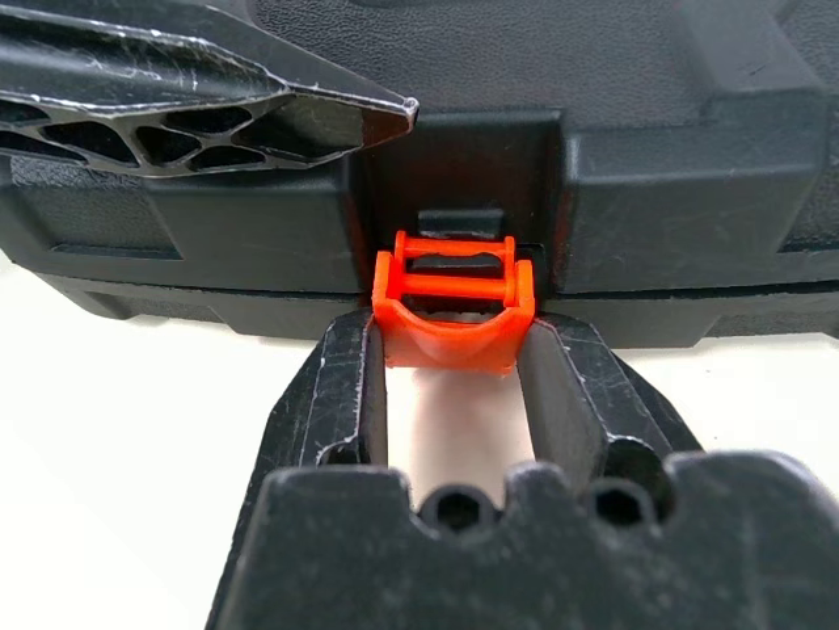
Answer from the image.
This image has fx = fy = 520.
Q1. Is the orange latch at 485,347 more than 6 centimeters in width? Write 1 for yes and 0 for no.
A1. 0

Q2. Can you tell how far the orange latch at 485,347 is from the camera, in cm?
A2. roughly 9.9 centimeters

